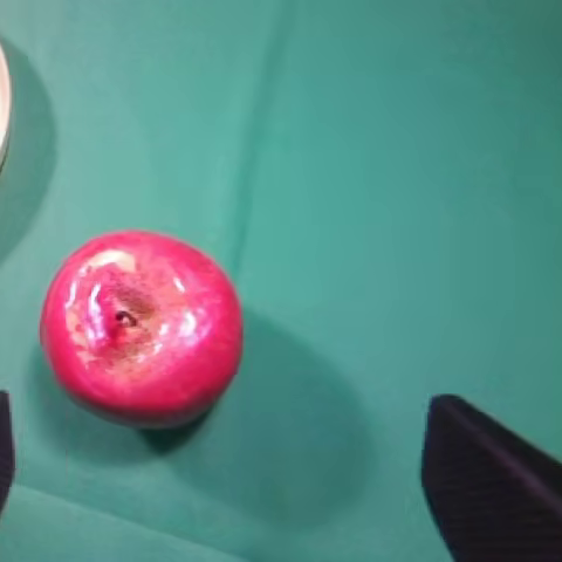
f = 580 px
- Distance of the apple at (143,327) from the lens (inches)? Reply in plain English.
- Along the camera's viewing axis, the apple at (143,327) is 8.1 inches out.
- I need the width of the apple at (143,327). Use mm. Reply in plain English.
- The real-world width of the apple at (143,327) is close to 75 millimetres.
